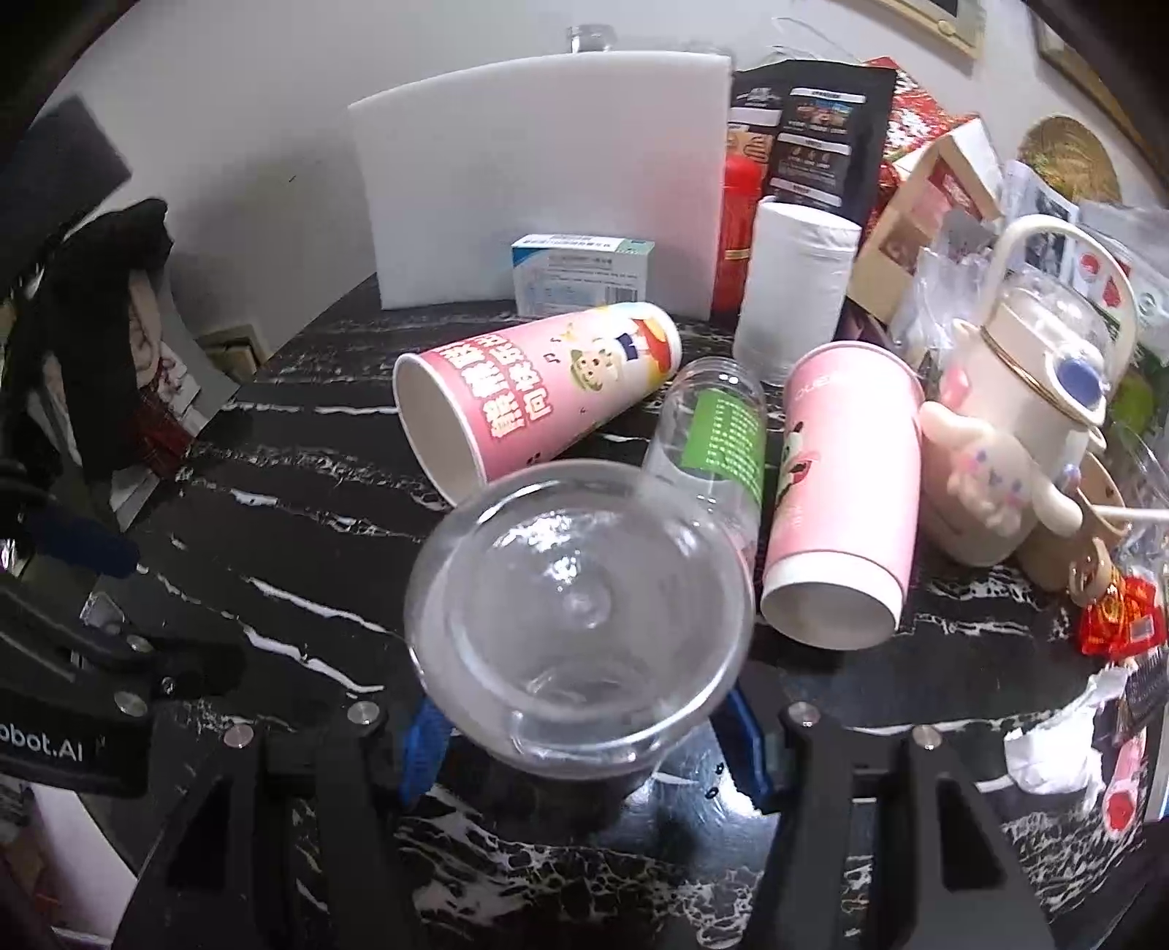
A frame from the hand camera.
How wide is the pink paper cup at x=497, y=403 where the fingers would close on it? approximately 6.8 centimetres
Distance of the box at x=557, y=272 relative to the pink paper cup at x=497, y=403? approximately 22.4 centimetres
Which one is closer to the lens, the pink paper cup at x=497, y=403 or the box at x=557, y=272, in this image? the pink paper cup
